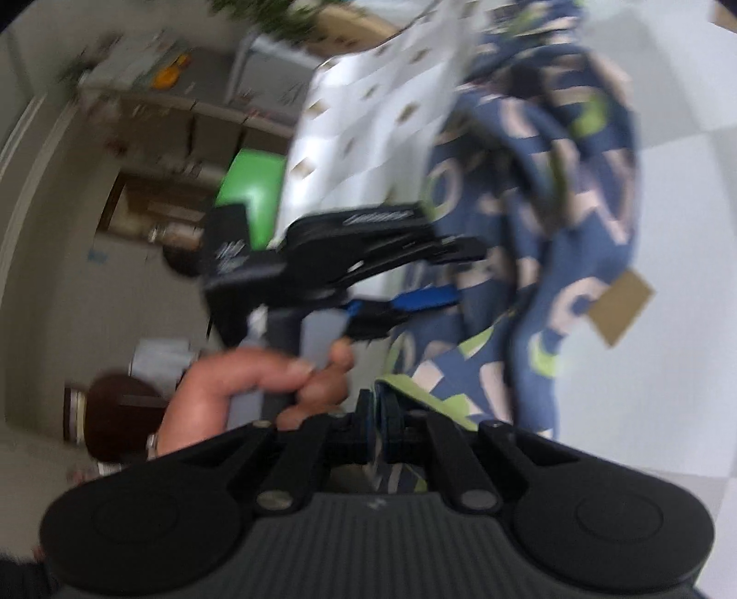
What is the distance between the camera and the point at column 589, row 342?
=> 18.0 cm
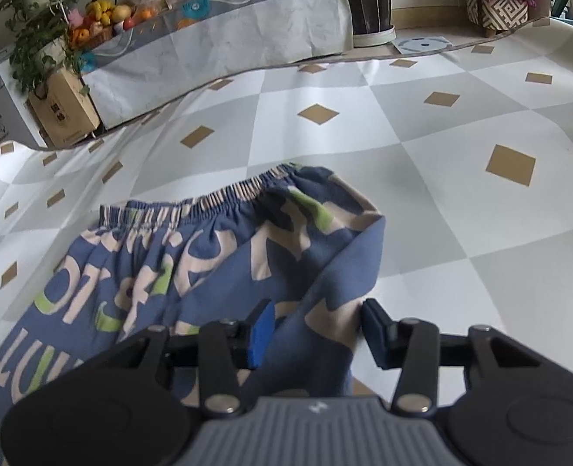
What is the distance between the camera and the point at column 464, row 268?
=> 17.9 cm
